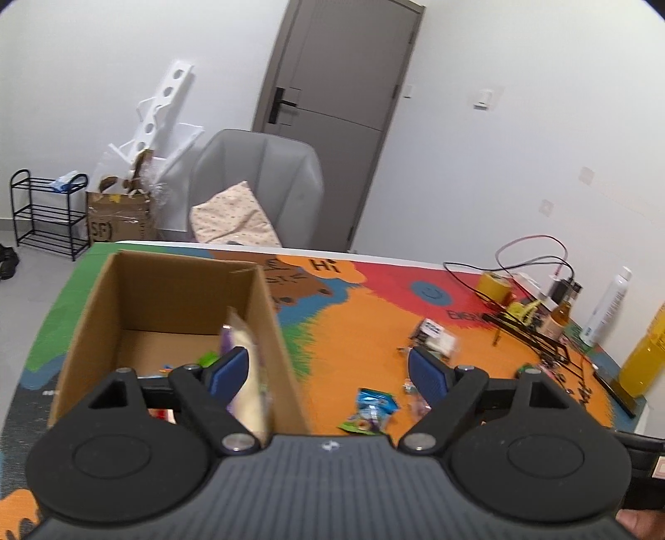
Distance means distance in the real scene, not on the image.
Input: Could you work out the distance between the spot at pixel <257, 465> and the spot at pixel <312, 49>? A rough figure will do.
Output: Around 2043 millimetres.
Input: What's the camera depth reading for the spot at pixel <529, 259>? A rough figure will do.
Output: Around 941 millimetres.
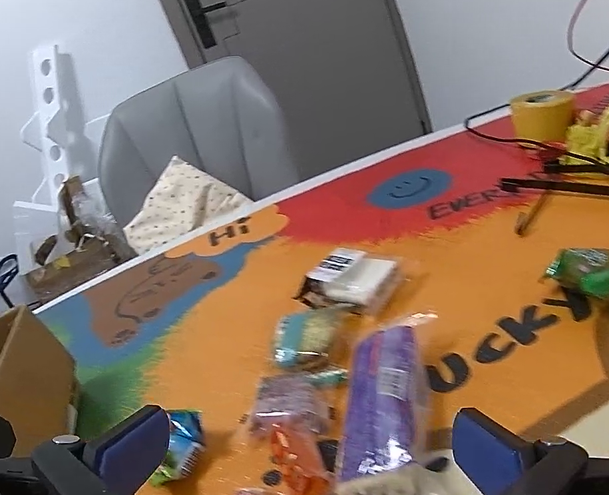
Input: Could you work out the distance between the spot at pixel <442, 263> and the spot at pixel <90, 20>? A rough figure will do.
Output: Around 1869 millimetres.
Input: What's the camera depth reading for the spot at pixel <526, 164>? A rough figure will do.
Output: Around 502 millimetres.
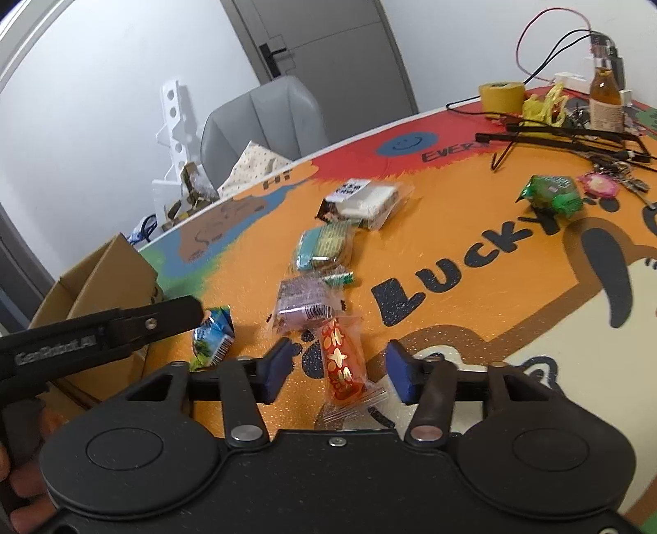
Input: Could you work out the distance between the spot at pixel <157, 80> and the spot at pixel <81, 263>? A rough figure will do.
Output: Around 1800 millimetres.
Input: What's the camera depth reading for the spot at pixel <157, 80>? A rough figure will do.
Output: Around 1401 millimetres.
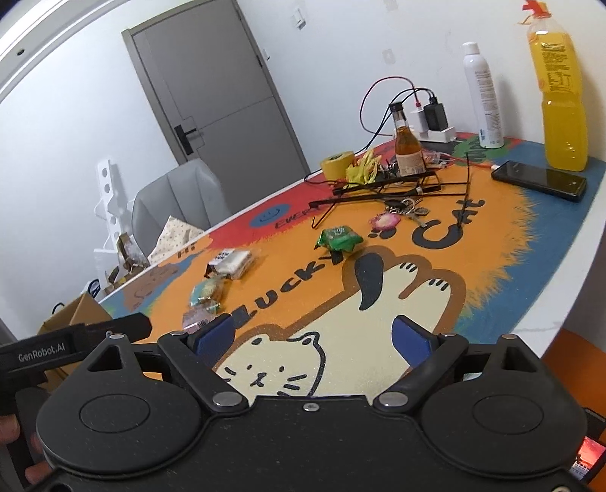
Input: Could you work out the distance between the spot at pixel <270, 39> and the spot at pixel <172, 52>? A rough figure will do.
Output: Around 730 millimetres.
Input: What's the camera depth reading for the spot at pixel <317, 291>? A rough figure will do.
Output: Around 333 millimetres.
